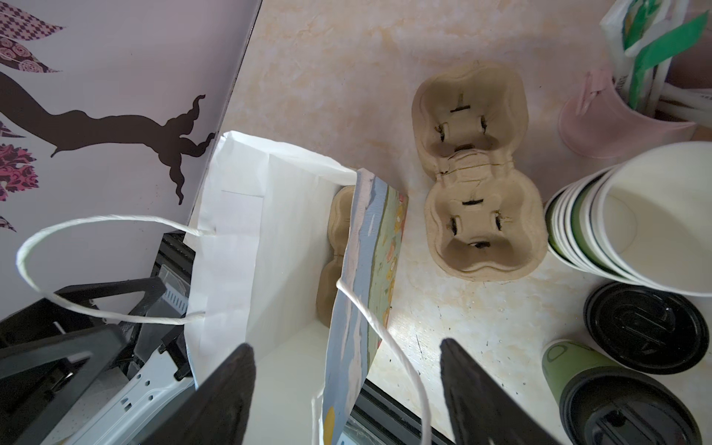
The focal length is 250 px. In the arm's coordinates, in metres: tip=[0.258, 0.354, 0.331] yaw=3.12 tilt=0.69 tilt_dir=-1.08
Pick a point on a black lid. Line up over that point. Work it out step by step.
Black lid: pixel (634, 320)
Spot straight below the gripper: (424, 275)
Offset right in the picture ≈ 0.230 m
Offset up in the picture ≈ -0.035 m
Picture right, in the arm's axes = (cos(yaw), sin(yaw)) = (cos(3.12), sin(3.12)) = (-1.000, 0.022)
Picture up, in the arm's axes = (-sin(yaw), cos(yaw)) = (-0.022, -1.000)
Move = offset right × picture right + offset up × picture up = 0.230 × (-1.000, 0.022) + (-0.035) × (-0.022, -1.000) = (-0.229, 0.040) m
New position = tip + move = (0.258, 0.354) + (-0.229, 0.040) = (0.029, 0.394) m
Length of the move = √((-0.229)² + 0.040²) = 0.232 m
Lined up to begin with (within 0.02 m)? 0.232 ≥ 0.02, so no
